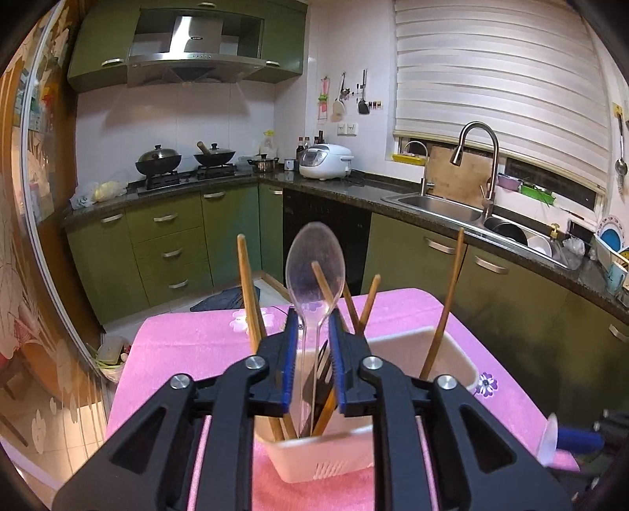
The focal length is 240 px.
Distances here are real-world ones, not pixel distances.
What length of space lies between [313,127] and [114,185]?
1.513 metres

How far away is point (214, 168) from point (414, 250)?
1.386 metres

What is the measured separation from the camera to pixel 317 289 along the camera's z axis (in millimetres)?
124

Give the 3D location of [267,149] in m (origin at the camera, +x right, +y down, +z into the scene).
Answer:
(-0.396, -0.961, 1.970)

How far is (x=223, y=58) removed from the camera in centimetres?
105.0

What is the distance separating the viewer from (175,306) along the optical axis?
1.430 m

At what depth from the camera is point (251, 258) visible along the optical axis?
1.733m

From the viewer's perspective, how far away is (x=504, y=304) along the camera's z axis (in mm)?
596

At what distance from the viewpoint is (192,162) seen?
162.4 cm

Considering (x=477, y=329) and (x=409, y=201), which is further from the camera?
(x=409, y=201)

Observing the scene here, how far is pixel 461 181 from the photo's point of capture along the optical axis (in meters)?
1.045

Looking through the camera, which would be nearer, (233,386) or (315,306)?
(233,386)

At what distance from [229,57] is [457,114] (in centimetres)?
141.4

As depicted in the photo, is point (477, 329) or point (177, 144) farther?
point (177, 144)

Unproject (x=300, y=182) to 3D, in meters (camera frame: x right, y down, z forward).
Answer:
(-0.065, -0.418, 1.295)

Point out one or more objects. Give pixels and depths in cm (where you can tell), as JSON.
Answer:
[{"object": "white utensil holder", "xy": [424, 350], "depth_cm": 16.6}, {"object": "clear plastic spoon", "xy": [315, 263]}, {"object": "sink", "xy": [440, 203], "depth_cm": 98.6}, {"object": "rice cooker", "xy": [324, 161], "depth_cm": 128.0}]

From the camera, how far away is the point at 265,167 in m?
1.733

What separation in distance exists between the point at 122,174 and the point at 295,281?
186.9 cm
